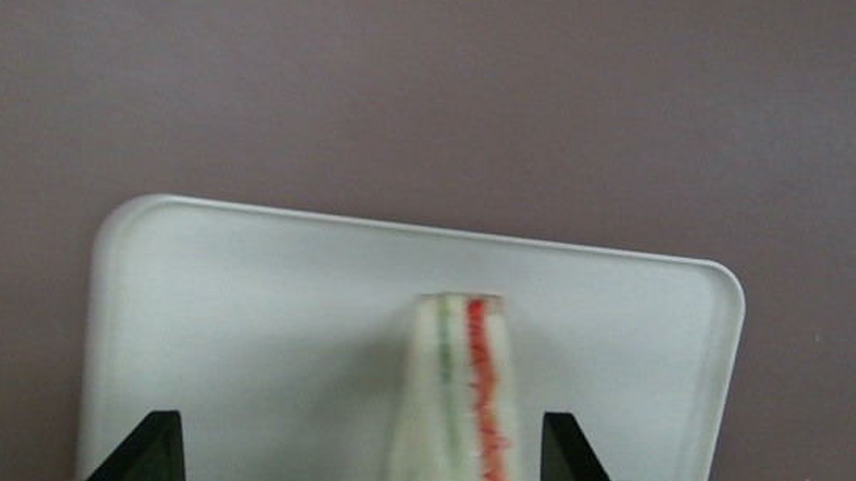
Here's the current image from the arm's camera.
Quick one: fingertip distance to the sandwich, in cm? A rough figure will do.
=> It measures 17 cm.
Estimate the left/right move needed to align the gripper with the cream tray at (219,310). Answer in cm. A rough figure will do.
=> Estimate: 9 cm to the left.
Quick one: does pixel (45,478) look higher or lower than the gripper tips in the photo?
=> In the photo, pixel (45,478) appears lower than the gripper tips.
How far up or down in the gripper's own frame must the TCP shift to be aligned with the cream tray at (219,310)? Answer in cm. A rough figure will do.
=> It's 2 cm down in the gripper's frame.
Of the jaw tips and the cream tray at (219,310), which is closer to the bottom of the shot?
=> The jaw tips are closer to the bottom edge than the cream tray at (219,310).
